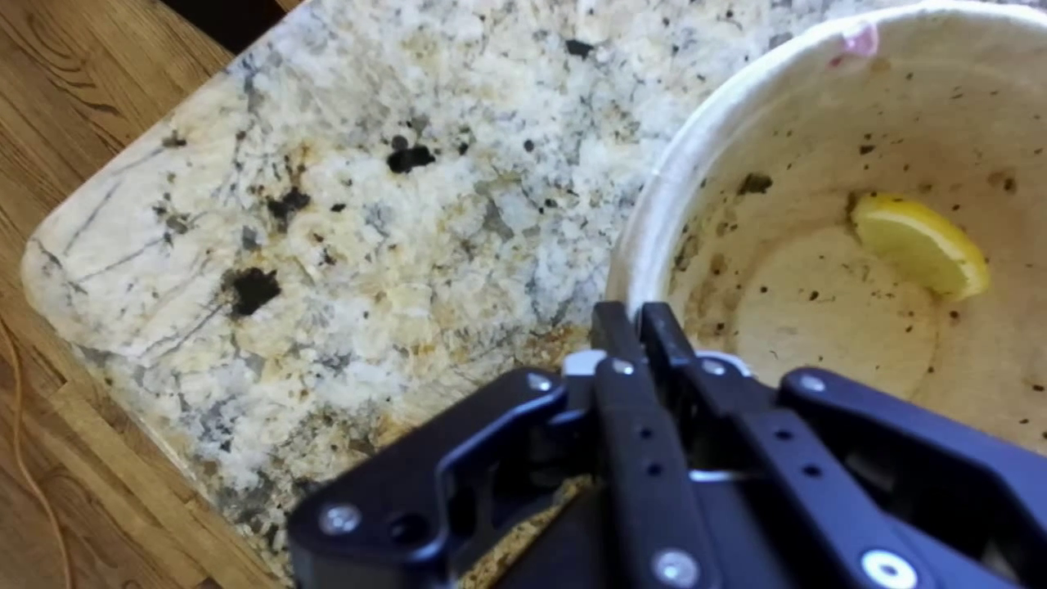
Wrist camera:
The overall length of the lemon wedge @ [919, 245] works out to 5.7 centimeters.
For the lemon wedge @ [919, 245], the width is 2.5 centimeters.
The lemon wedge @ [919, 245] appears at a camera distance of 21.8 centimeters.
